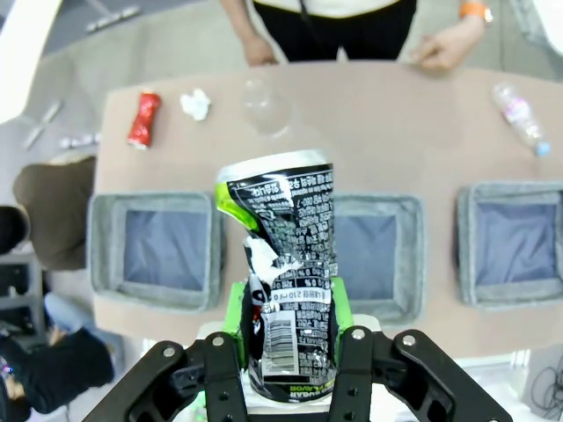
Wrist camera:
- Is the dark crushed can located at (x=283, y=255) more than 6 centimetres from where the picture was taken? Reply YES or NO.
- YES
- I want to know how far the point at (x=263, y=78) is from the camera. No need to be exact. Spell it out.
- sixty-four centimetres
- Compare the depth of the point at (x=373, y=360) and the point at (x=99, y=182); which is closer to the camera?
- the point at (x=373, y=360)
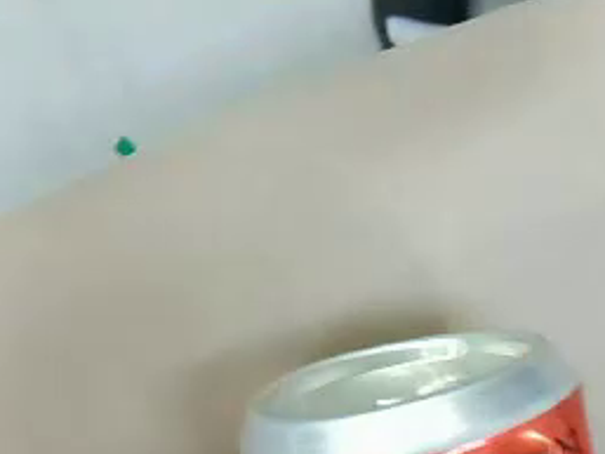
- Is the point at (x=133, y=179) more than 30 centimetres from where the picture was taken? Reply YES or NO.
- NO
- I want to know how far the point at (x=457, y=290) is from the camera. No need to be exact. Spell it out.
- fifteen centimetres
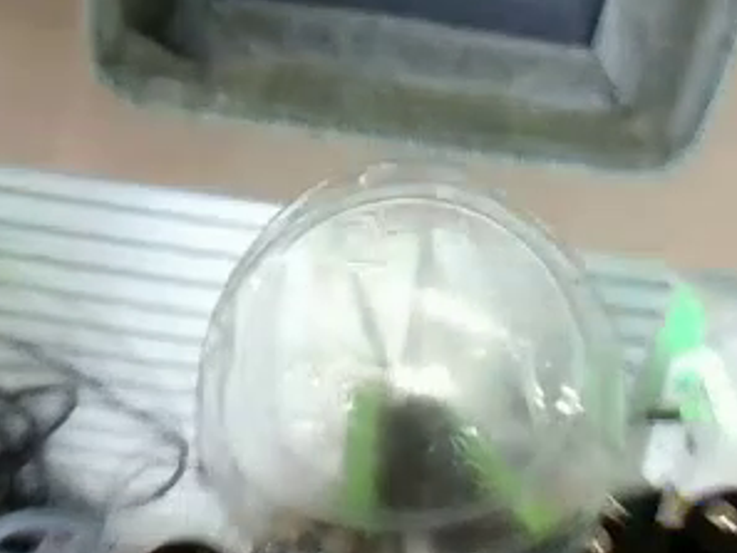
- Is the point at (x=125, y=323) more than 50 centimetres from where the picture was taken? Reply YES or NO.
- YES
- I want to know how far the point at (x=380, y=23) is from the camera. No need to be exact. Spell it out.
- forty-four centimetres
